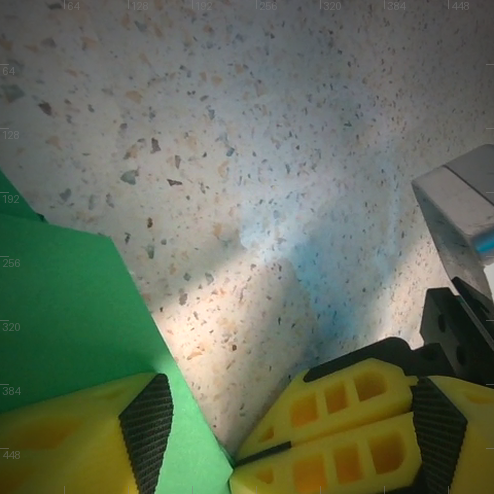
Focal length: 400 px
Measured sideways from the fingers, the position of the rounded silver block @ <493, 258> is 41 mm right.
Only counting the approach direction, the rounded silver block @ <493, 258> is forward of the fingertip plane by 6 mm.
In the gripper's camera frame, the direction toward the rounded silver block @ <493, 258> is up.
